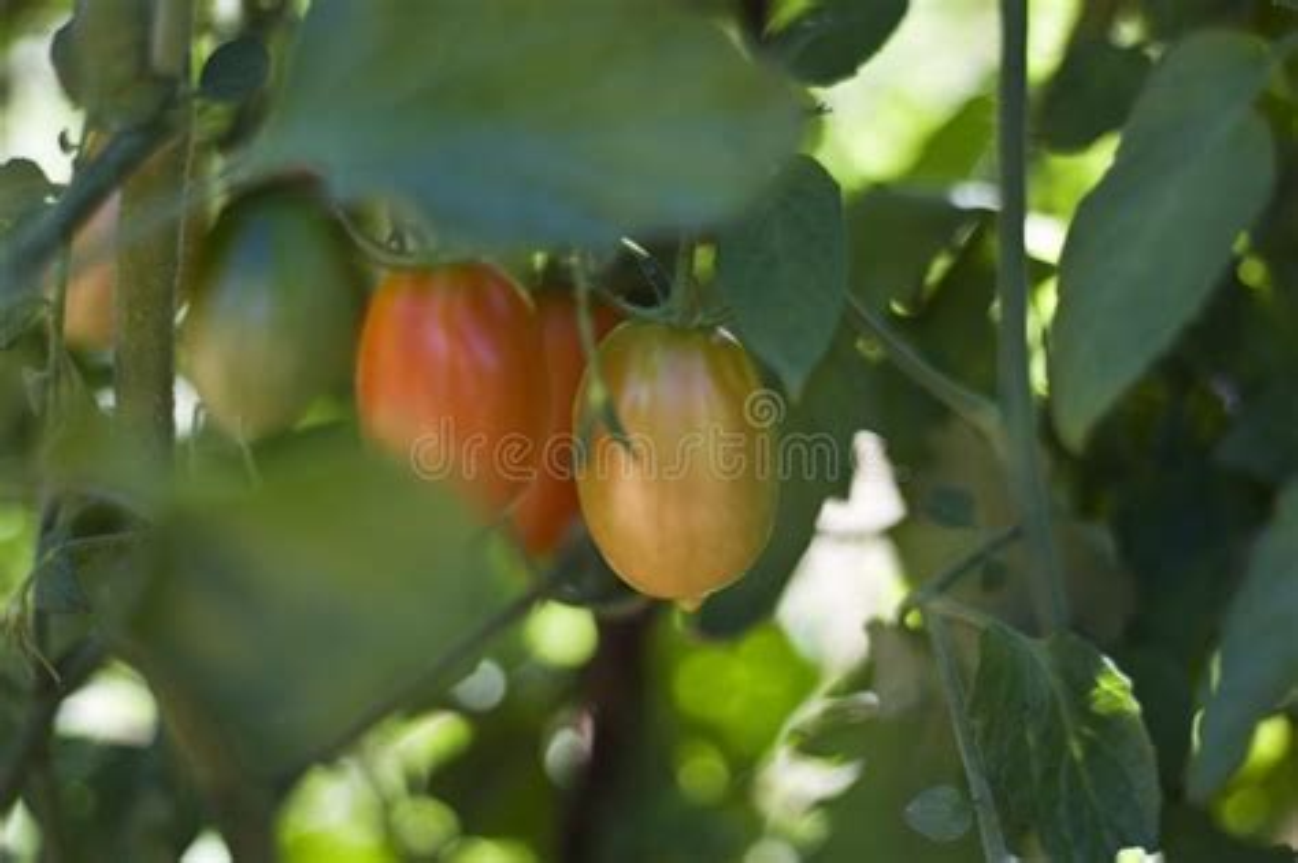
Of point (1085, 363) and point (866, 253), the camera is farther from point (866, 253).
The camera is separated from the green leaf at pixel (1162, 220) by 83.4 centimeters.
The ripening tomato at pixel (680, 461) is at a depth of 93.0 centimeters.
